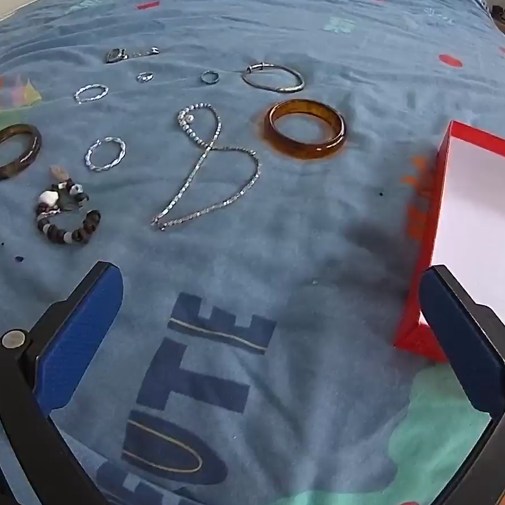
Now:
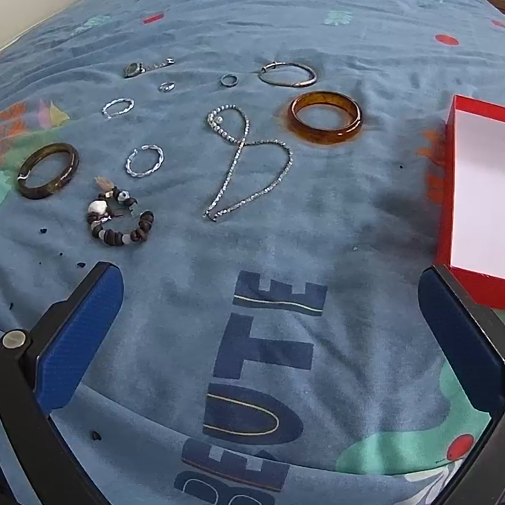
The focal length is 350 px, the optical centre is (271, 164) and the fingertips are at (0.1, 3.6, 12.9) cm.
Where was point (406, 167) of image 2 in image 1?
[386, 195]
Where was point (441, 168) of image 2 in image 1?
[426, 200]
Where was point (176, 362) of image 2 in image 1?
[100, 380]
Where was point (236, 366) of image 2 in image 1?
[162, 396]
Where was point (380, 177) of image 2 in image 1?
[356, 204]
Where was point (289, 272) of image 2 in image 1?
[234, 300]
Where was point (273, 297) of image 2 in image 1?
[213, 327]
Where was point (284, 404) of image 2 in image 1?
[209, 445]
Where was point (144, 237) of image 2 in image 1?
[86, 239]
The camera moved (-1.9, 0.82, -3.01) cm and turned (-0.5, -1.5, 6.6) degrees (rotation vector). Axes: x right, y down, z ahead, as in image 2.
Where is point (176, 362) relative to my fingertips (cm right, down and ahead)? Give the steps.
In image 1: (100, 380)
Lens distortion: too large to triangulate
Depth by eye ≈ 18.2 cm
Right of the camera ≈ -5.8 cm
Down from the camera ≈ 12.0 cm
Offset = (right, down, depth) − fingertips = (-5.8, 12.0, 18.2) − (0.1, 3.6, 12.9) = (-5.9, 8.4, 5.3) cm
Between the fingers? no
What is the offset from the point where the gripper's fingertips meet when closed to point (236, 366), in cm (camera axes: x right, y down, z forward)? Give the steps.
In image 1: (162, 396)
Lens distortion: too large to triangulate
Depth by eye ≈ 18.1 cm
Right of the camera ≈ -2.0 cm
Down from the camera ≈ 11.9 cm
Offset = (right, down, depth) − fingertips = (-2.0, 11.9, 18.1) − (0.1, 3.6, 12.9) = (-2.1, 8.3, 5.2) cm
Between the fingers? no
